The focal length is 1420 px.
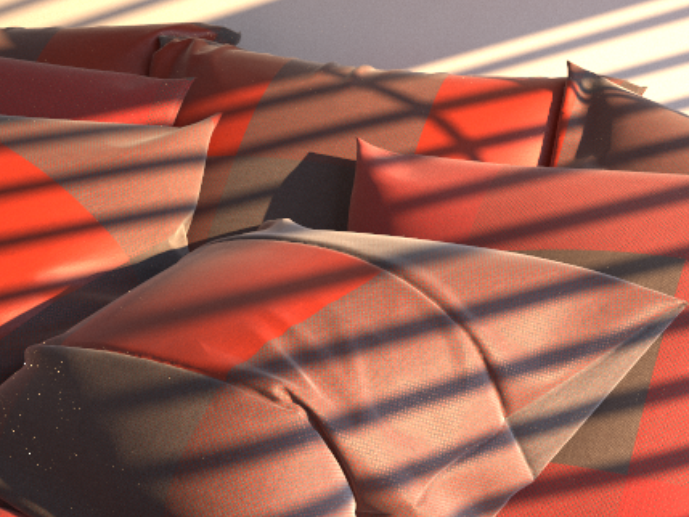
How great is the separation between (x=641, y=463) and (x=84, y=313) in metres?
0.72

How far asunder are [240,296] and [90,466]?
0.74ft

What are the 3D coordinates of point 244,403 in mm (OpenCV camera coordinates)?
(-91, 133, 1311)

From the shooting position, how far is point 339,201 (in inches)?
77.8

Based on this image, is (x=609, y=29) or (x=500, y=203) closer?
(x=500, y=203)

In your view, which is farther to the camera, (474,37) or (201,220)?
(474,37)

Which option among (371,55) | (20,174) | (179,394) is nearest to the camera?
(179,394)

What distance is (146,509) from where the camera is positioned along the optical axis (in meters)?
1.31

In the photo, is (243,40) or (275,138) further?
(243,40)

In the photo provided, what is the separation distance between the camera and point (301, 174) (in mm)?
2012

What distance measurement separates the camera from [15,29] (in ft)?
7.95

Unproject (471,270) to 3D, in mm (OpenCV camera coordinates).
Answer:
(132, 12, 1485)

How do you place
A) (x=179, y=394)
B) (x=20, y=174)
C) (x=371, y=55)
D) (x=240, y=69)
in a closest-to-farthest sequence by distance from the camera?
(x=179, y=394)
(x=20, y=174)
(x=240, y=69)
(x=371, y=55)

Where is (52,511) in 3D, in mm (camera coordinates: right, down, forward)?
(-281, 245, 1395)

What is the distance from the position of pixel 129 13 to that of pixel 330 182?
0.75m

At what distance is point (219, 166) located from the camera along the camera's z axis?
6.79 ft

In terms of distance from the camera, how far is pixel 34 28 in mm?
2422

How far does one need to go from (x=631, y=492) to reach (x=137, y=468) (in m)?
0.50

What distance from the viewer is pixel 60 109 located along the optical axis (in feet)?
6.92

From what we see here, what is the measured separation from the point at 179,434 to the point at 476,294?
0.34 meters

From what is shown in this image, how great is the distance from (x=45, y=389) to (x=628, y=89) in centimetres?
102

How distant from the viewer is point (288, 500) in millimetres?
1264

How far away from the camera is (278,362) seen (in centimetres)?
135
